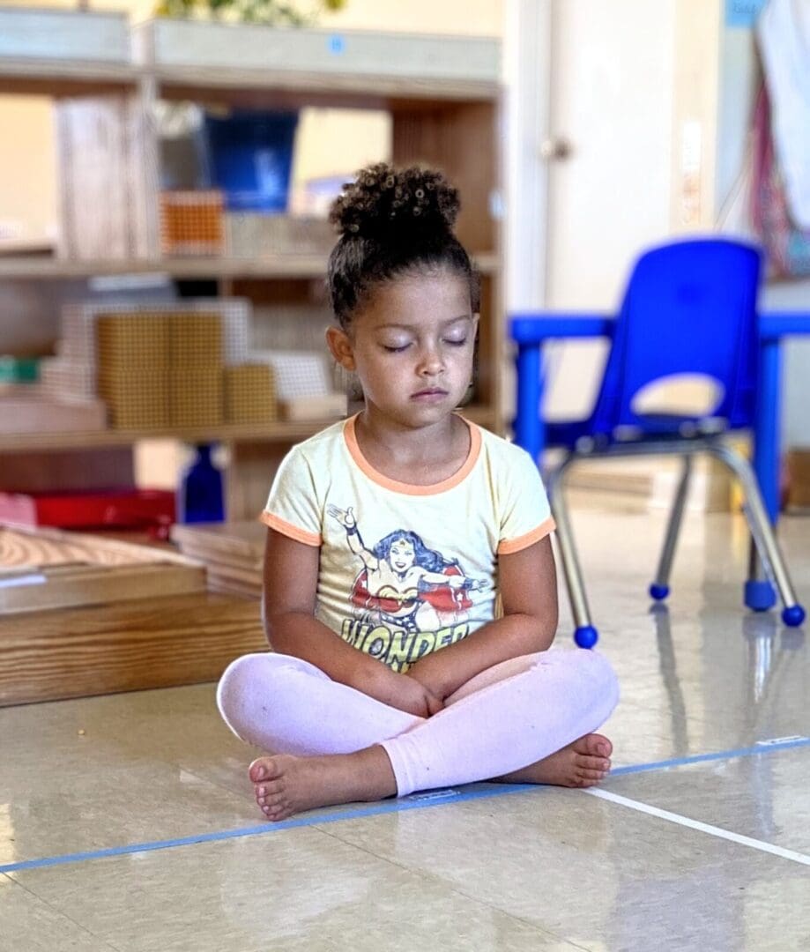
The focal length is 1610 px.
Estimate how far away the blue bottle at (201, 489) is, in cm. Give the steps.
Edges: (201, 443), (201, 524)
Real size ≈ 21.1 cm
Size in pixels = 524 - 443 = 81 px
Distance from the camera = focal length × real size / size in pixels = 1610 × 21.1 / 81 = 419.4 cm
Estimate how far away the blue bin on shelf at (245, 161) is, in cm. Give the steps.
Edges: (251, 110), (251, 212)
Real size ≈ 24.3 cm
Size in pixels = 212 - 110 = 102 px
Distance from the camera = focal length × real size / size in pixels = 1610 × 24.3 / 102 = 383.6 cm
